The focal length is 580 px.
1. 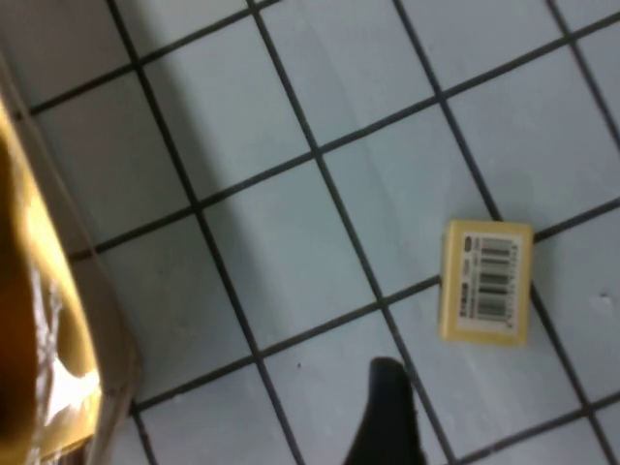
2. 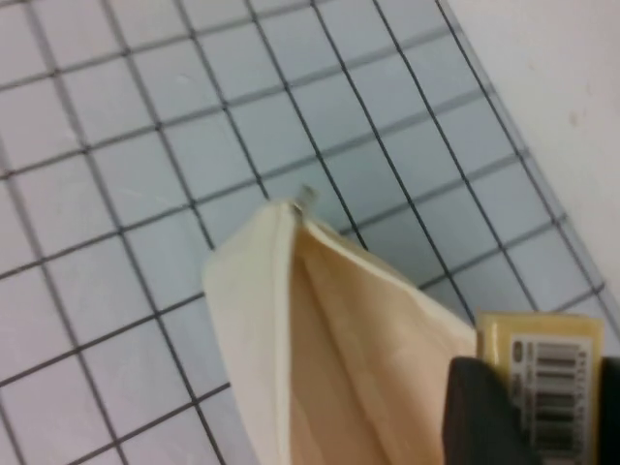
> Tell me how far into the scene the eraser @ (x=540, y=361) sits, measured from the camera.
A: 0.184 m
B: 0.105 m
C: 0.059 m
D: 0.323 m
B
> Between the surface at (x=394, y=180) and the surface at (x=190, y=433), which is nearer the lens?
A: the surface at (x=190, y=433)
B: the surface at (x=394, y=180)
A
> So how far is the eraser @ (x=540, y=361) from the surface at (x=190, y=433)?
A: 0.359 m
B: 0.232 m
B
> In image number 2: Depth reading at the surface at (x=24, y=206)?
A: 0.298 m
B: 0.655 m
A
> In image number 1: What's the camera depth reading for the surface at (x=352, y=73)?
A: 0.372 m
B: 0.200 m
B
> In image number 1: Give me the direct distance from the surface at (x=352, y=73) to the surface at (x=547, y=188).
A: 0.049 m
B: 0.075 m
B
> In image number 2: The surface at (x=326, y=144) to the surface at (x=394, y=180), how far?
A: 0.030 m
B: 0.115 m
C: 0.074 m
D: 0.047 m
D
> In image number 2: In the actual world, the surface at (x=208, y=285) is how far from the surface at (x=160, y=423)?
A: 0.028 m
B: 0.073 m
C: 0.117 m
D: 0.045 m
B
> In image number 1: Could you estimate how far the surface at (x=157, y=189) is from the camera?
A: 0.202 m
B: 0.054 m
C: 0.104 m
A
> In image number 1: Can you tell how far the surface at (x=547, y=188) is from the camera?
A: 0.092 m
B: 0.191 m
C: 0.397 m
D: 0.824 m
B
